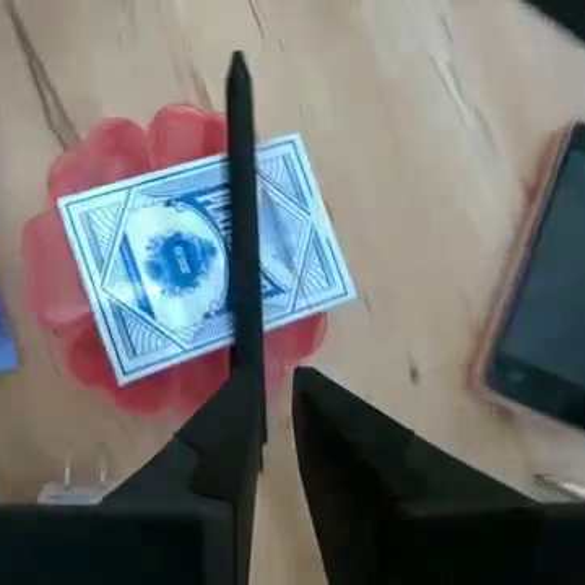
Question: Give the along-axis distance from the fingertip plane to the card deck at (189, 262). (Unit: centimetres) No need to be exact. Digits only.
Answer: 8

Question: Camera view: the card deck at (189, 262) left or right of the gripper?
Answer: left

